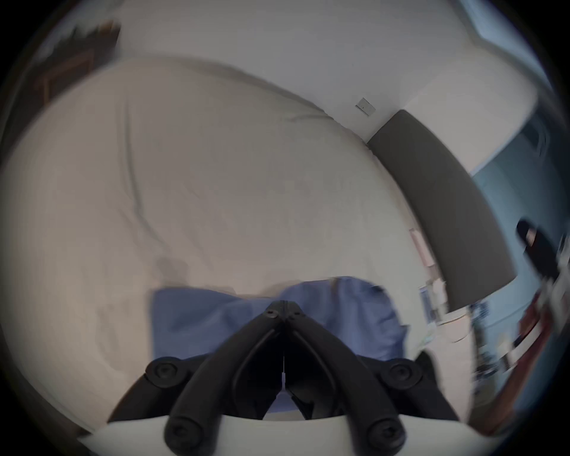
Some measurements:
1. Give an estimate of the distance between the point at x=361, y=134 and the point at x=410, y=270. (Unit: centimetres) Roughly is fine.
130 centimetres
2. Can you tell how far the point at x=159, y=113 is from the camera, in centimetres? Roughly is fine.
27 centimetres
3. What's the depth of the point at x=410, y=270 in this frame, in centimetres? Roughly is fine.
50 centimetres
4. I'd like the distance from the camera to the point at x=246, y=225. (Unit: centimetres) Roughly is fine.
26 centimetres
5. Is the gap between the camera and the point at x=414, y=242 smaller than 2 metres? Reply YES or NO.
YES
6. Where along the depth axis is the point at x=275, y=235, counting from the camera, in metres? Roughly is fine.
0.28 metres
